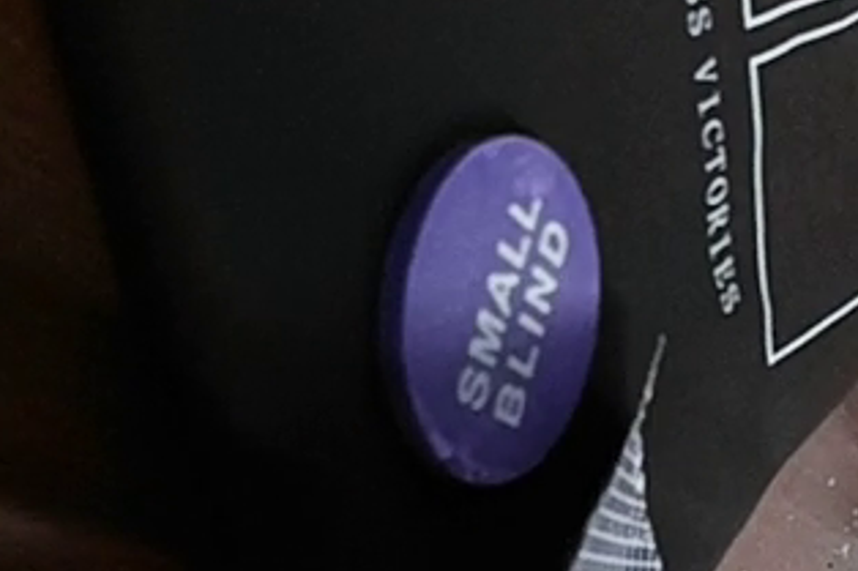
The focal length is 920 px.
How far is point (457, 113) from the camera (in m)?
0.112
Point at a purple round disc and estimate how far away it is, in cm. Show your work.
Location: (495, 269)
Edges: (491, 140), (491, 484)
Size in the image = 484 - 140 = 344 px
Physical size ~ 4.5 cm
Depth = focal length * physical size / size in the image = 920 * 4.5 / 344 = 12.0 cm
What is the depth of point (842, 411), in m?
0.292
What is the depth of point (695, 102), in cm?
16.0
